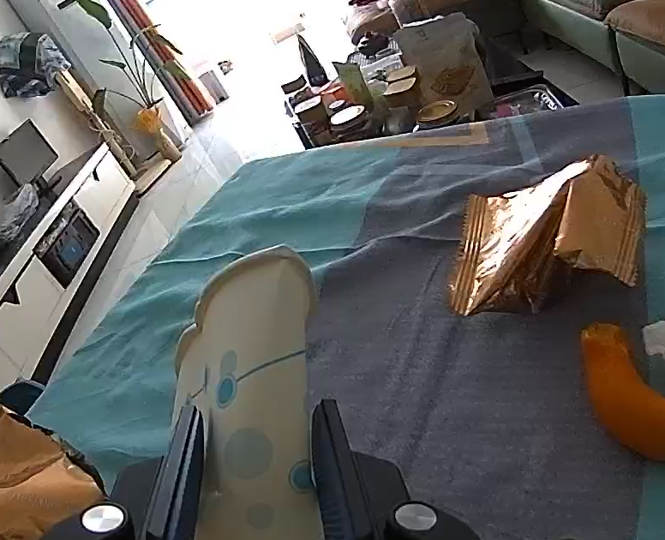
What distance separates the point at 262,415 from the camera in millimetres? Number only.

113

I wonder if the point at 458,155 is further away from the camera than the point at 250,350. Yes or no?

yes

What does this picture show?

A gripper holds a cream object with blue dots over a cloth-covered surface with shiny gold-brown wrappers and a curved orange object, in a room with a plant and a cluttered table behind.

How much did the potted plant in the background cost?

Can't tell from the photo

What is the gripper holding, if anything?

A cream object with blue dots

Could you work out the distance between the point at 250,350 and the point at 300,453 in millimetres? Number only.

28

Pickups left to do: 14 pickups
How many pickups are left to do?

There are 14 pickups left to do.

